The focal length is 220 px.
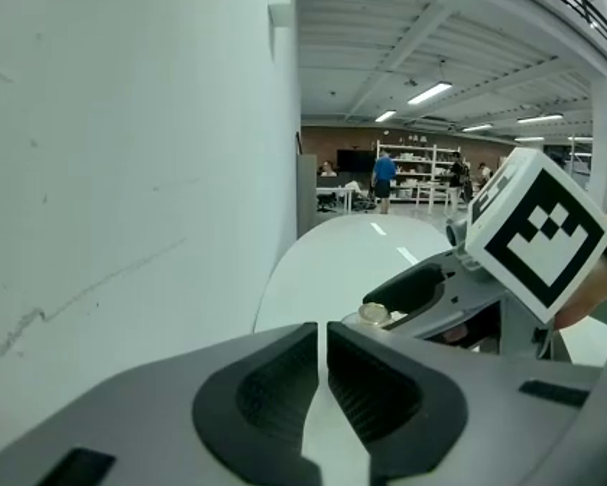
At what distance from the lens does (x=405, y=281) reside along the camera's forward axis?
0.213m

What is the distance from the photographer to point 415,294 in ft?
0.678

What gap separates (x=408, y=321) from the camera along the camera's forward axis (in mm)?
141

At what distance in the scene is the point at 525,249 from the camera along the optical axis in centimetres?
7.6
